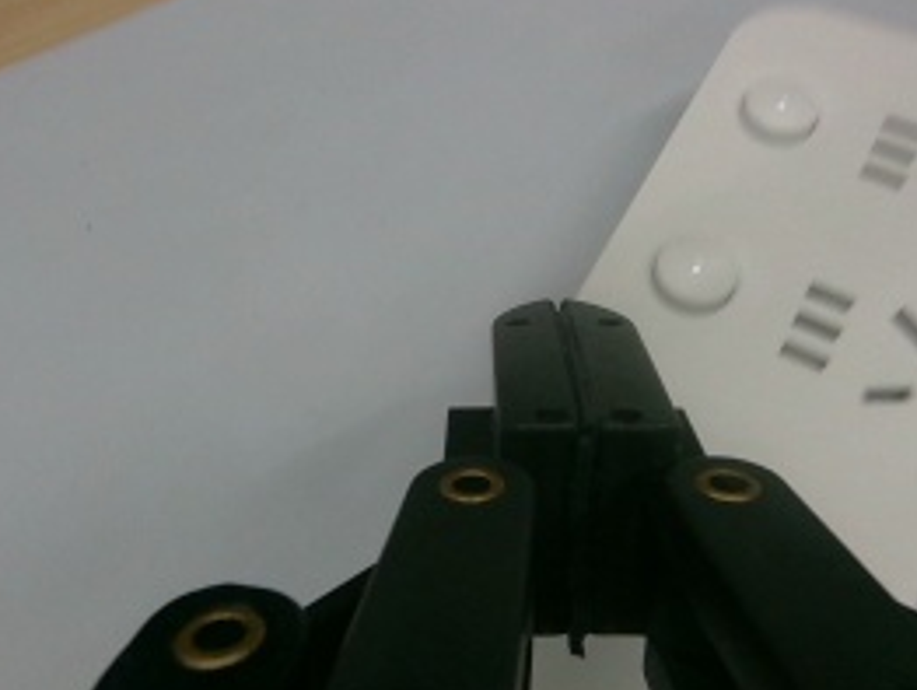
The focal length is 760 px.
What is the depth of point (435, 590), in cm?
6.2
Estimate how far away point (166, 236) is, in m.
0.18
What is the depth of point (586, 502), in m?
0.08
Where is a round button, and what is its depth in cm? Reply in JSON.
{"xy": [694, 274], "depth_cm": 13.4}
